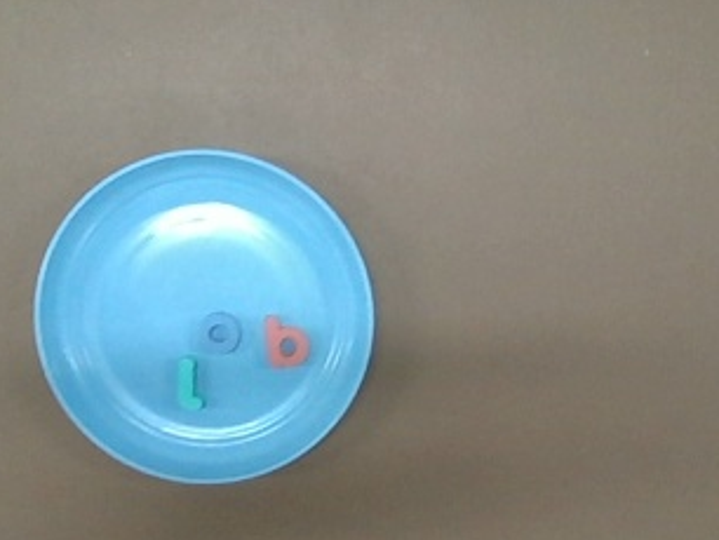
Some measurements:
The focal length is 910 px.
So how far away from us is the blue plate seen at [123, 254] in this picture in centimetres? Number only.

54.4

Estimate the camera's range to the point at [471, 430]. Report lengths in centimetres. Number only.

57.1

